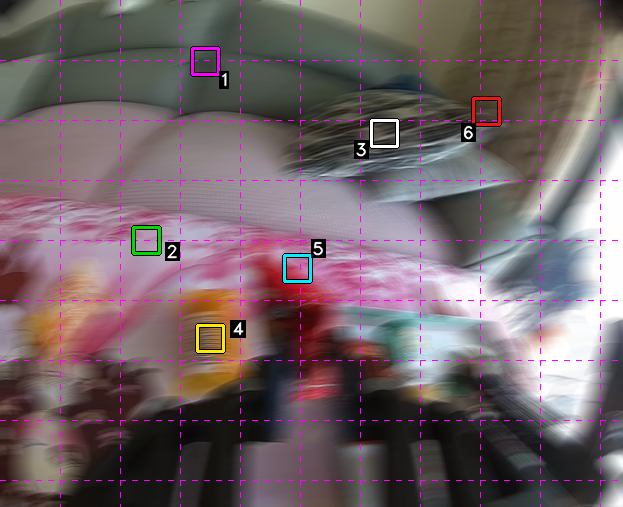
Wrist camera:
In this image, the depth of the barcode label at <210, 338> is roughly 18.3 centimetres.
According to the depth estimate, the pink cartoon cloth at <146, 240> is 26.9 centimetres from the camera.
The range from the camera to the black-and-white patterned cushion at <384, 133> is 45.3 centimetres.
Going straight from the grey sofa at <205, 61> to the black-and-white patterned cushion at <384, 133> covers 69.1 centimetres.
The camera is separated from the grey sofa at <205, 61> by 66.4 centimetres.
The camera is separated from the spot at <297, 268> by 32.8 centimetres.
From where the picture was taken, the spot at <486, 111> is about 84.5 centimetres away.
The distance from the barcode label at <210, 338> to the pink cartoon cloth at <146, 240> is 16.9 centimetres.
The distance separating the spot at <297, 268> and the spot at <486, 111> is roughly 116.0 centimetres.
